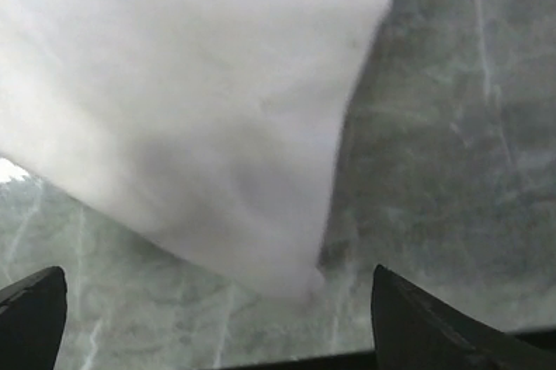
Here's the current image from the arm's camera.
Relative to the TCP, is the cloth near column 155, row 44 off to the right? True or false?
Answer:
false
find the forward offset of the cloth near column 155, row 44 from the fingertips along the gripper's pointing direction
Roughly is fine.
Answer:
5 cm
